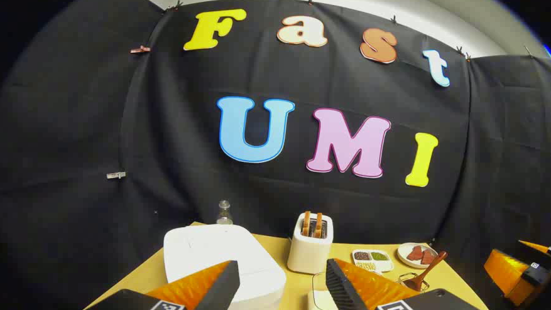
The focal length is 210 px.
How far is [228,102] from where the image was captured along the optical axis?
82.9cm

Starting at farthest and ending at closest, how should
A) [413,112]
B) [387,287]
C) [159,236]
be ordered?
1. [159,236]
2. [413,112]
3. [387,287]

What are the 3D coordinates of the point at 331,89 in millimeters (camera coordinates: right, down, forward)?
(231, -318, 784)

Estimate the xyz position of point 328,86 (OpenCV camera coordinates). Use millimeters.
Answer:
(221, -331, 785)

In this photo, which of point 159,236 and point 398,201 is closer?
point 398,201

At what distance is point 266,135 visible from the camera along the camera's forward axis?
824 millimetres

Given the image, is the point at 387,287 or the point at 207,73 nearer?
the point at 387,287

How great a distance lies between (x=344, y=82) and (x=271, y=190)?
612mm

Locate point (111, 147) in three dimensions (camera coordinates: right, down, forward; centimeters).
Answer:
(-78.5, -6.4, 72.6)

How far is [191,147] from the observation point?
83.2 cm

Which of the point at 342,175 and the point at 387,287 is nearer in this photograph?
the point at 387,287

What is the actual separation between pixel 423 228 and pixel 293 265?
69.7 cm

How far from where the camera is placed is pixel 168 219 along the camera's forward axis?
0.871 m

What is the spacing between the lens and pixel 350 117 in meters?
0.785

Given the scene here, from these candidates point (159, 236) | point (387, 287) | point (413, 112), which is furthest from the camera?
point (159, 236)

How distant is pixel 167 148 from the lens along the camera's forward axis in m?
0.833

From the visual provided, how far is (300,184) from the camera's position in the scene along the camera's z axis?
817 mm

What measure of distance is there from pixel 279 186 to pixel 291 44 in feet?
2.389

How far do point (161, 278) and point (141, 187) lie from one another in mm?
584

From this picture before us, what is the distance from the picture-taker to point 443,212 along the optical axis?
69.8 centimetres

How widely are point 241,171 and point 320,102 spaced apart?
0.464 m

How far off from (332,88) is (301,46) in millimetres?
273

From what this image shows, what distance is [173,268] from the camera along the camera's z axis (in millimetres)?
311
